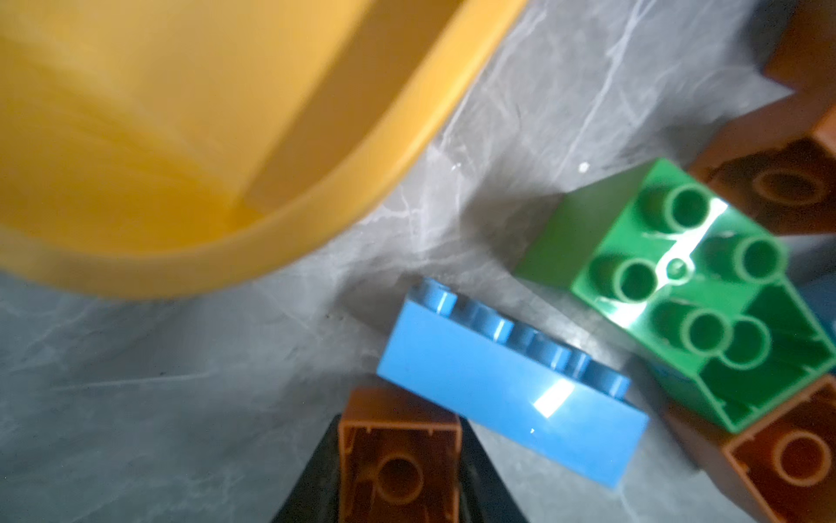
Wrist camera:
Query: Which side of the small green brick at [648, 247] is the midpoint between the small green brick at [648, 247] and the blue brick at [474, 360], right or left?
Result: left
Query: Reading the photo row by row from the top, which of the small green brick at [648, 247] or the blue brick at [474, 360] would you reach first?
Result: the small green brick
Query: In the camera view, does sliding the blue brick at [474, 360] away from the small green brick at [648, 247] mean moving it left or right?
Result: left
Query: With a gradient filter shading the lower part of the frame, which of the blue brick at [474, 360] or the small green brick at [648, 247] receives heavier shading?
Result: the blue brick
